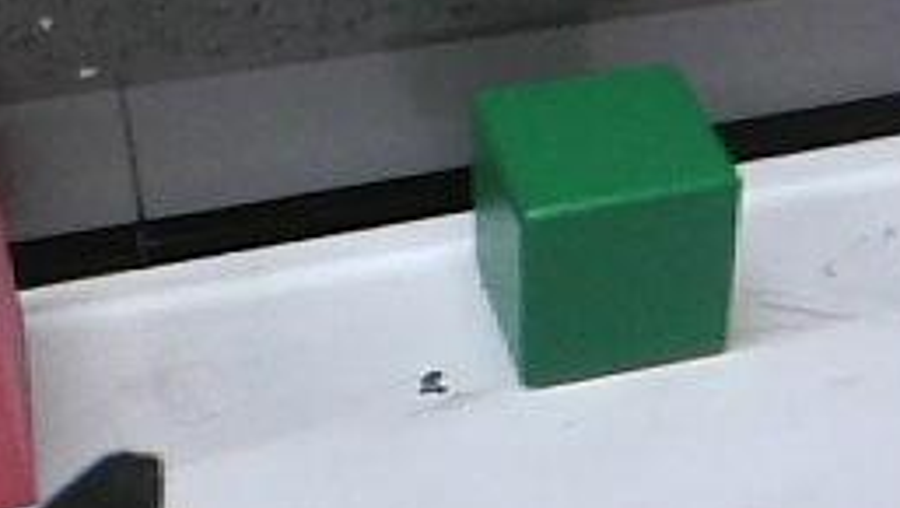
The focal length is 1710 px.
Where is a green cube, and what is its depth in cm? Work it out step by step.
Location: (600, 169)
Opposite edges: (585, 75), (631, 366)
Size in pixels = √((631 - 585)² + (366 - 75)²) = 295 px
True size ≈ 6.6 cm
Distance = focal length × true size / size in pixels = 1710 × 6.6 / 295 = 38.3 cm
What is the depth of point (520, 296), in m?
0.364
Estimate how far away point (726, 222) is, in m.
0.364
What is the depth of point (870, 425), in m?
0.372
